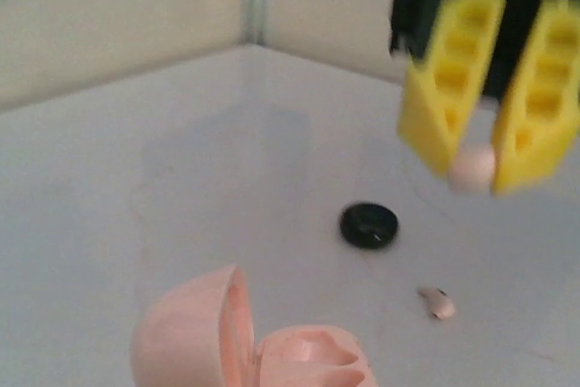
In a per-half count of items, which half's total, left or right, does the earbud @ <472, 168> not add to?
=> Left
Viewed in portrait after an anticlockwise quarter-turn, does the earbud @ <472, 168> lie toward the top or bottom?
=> Top
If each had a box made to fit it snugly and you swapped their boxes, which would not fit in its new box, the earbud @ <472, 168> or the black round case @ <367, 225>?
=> The black round case
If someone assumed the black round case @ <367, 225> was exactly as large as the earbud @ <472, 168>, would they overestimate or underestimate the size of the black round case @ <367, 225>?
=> Underestimate
